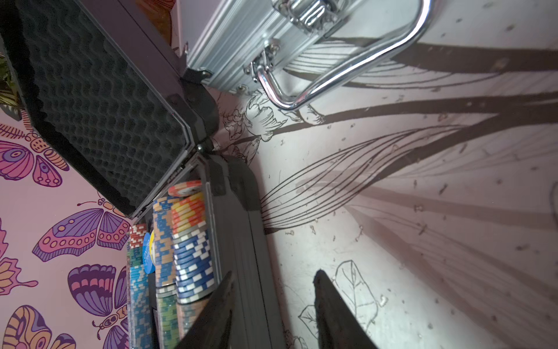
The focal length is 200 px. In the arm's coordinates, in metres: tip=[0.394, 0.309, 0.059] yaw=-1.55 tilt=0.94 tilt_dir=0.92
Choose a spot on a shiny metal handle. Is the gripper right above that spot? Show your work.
Shiny metal handle: pixel (384, 49)
Where the gripper would land: (330, 257)
Offset right in the picture ≈ 0.037 m
Offset up in the picture ≈ 0.111 m
Picture right, in the arm's axes = (cos(yaw), sin(yaw)) = (cos(-1.55), sin(-1.55)) = (0.021, -1.000)
Picture up, in the arm's axes = (-sin(yaw), cos(yaw)) = (1.000, 0.021)
Move = offset right × picture right + offset up × picture up = 0.037 × (0.021, -1.000) + 0.111 × (1.000, 0.021) = (0.112, -0.035) m
Target = tip + move = (0.394, 0.309) + (0.112, -0.035) = (0.506, 0.274) m
Length of the move = √(0.112² + (-0.035)²) = 0.117 m
Lined up (within 0.02 m)? 0.117 ≥ 0.02, so no
